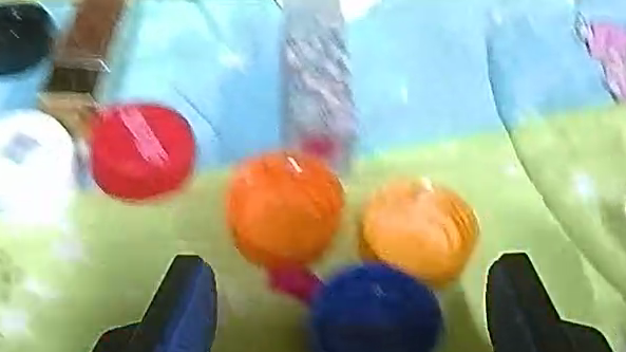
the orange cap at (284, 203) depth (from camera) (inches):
6
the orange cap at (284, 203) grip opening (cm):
3
